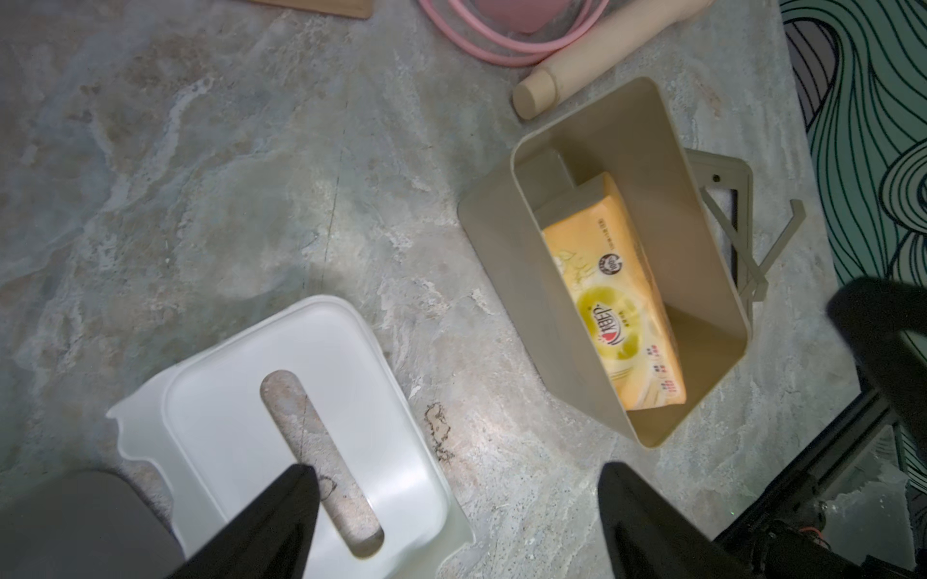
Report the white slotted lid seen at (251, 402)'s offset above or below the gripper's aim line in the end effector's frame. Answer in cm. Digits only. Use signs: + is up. -5.6
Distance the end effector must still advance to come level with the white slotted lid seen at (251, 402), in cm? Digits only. 8.8
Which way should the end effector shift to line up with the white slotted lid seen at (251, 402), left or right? left
